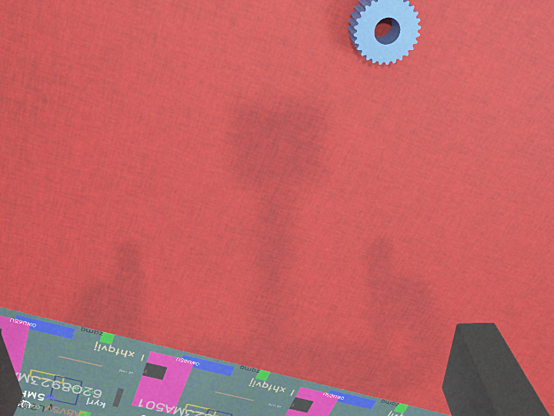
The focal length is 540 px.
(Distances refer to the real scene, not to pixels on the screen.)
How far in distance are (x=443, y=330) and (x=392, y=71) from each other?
187 millimetres

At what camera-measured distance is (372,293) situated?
0.355 meters

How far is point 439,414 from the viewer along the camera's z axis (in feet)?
4.775

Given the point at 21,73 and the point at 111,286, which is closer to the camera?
the point at 21,73

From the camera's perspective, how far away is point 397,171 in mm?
313

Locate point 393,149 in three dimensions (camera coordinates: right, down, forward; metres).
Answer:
(0.066, -0.033, 0.306)

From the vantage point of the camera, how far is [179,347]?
371 millimetres

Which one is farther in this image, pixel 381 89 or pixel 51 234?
pixel 51 234

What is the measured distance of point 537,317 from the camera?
1.219 feet

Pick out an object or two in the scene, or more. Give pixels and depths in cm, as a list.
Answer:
- gear (392, 39): 26.3 cm

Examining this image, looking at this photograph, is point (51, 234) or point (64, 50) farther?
point (51, 234)

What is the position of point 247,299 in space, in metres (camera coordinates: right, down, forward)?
(-0.019, 0.059, 0.353)

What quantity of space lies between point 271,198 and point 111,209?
9.4 centimetres

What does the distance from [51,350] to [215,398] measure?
420mm

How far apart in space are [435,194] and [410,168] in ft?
0.079

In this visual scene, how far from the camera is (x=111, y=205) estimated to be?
0.315 metres

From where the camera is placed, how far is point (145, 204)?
316 mm

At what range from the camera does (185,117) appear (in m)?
0.292
